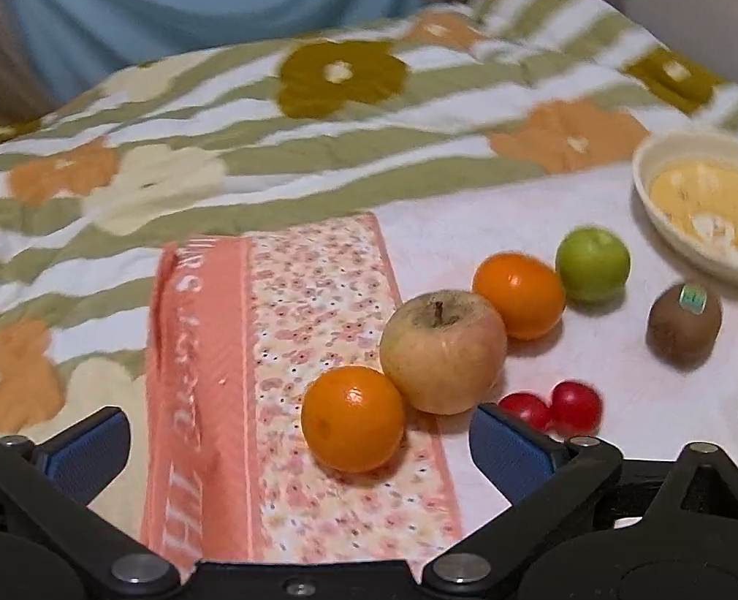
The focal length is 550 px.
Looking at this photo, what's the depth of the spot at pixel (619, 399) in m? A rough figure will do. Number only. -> 0.31
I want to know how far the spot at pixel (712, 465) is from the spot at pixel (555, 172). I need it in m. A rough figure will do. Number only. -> 0.74
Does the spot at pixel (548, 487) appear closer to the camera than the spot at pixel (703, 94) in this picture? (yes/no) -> yes
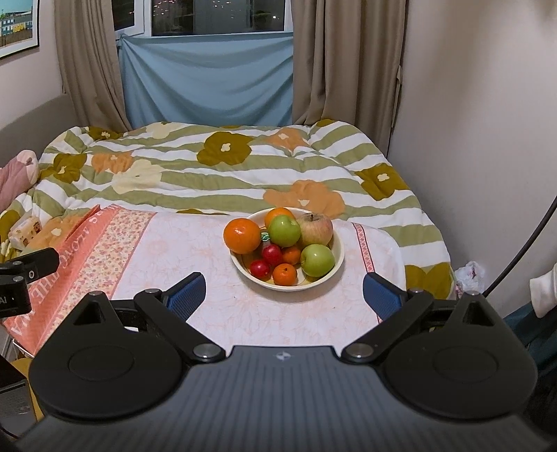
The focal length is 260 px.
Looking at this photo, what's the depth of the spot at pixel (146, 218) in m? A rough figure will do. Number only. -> 0.53
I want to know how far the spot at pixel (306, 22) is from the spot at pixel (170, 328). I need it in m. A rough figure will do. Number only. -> 1.42
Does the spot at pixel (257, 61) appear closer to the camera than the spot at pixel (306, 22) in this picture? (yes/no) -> no
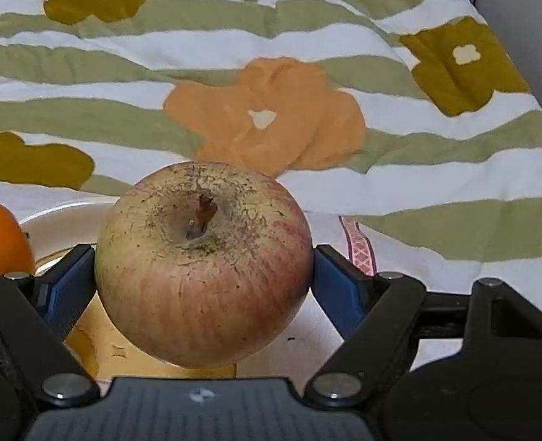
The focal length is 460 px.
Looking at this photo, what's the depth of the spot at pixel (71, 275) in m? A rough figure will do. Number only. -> 0.12
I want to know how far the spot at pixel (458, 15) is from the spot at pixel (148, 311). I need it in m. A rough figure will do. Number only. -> 0.84
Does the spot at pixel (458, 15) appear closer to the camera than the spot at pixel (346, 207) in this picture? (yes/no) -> no
